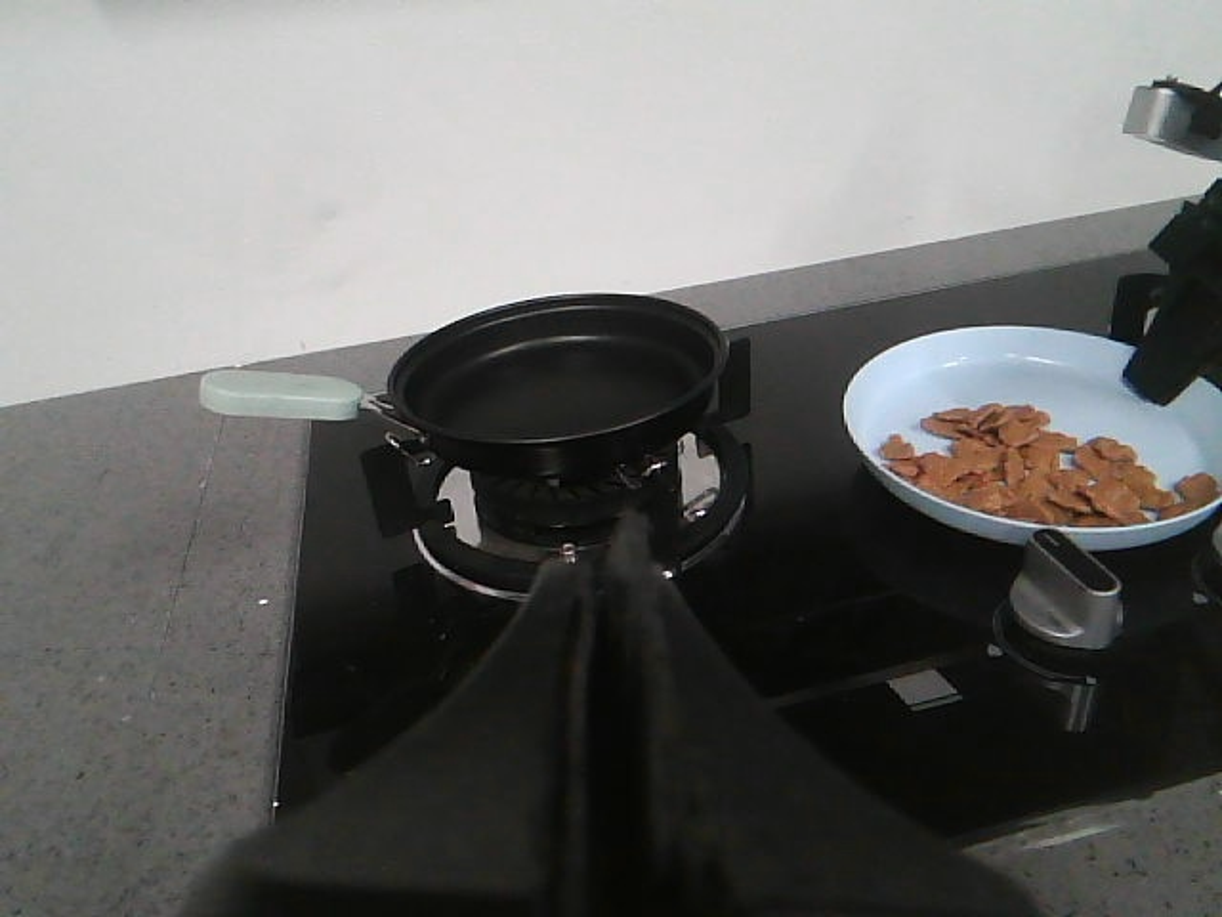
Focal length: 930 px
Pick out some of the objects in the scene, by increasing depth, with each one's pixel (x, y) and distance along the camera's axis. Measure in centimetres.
1. black gas stove: [879, 631], 39.6 cm
2. brown food piece: [1110, 497], 43.3 cm
3. brown food piece: [1074, 501], 43.5 cm
4. brown food piece: [991, 497], 44.2 cm
5. brown food piece: [1140, 480], 45.0 cm
6. brown food piece: [1012, 465], 46.4 cm
7. brown food piece: [1085, 457], 47.1 cm
8. brown food piece: [1037, 459], 47.1 cm
9. brown food piece: [1110, 449], 47.1 cm
10. brown food piece: [980, 457], 47.5 cm
11. brown food piece: [1056, 442], 48.5 cm
12. brown food piece: [1014, 432], 48.7 cm
13. black frying pan: [571, 386], 49.4 cm
14. brown food piece: [896, 447], 49.6 cm
15. brown food piece: [944, 428], 50.8 cm
16. white plate: [1072, 377], 53.2 cm

